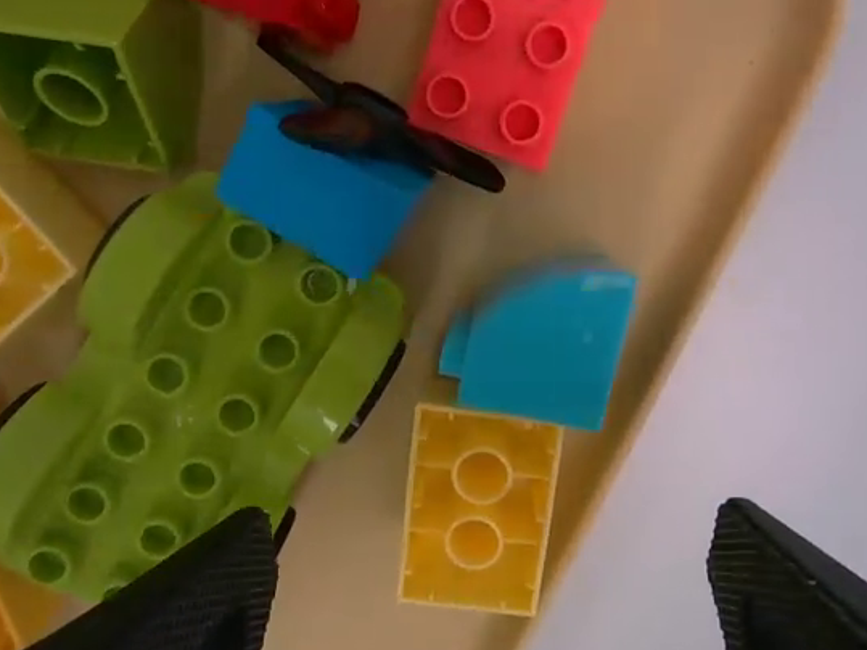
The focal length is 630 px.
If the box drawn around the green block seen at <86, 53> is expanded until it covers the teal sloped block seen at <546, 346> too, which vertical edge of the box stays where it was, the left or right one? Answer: left
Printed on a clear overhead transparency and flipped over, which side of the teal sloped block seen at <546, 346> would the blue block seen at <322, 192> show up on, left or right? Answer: right
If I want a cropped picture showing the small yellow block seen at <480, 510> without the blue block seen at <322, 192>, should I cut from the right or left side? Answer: left
